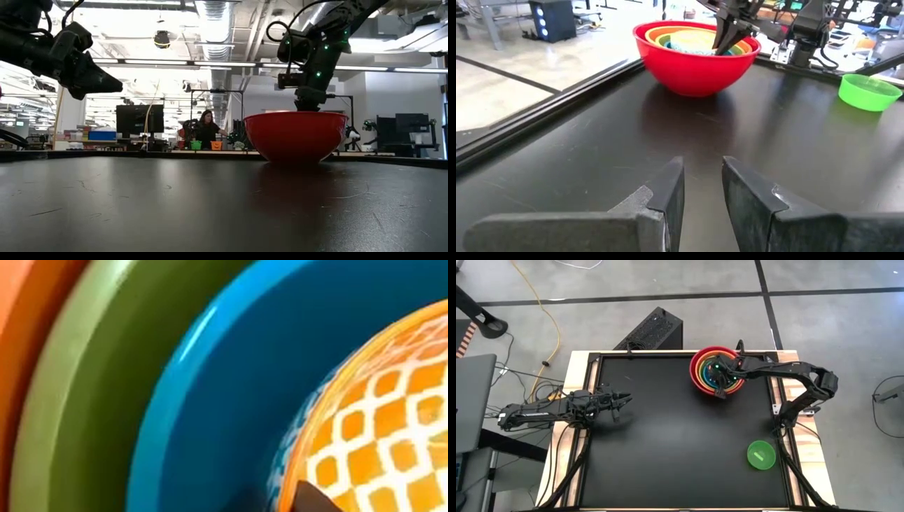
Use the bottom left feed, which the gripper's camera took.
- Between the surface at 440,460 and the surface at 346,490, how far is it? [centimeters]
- 3.2 cm
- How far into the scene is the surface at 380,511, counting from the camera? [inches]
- 5.3 in
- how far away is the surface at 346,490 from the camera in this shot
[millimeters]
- 133 mm
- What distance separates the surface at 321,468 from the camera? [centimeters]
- 13.1 cm
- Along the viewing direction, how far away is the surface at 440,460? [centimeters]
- 14.1 cm
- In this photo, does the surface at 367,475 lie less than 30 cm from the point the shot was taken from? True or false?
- true
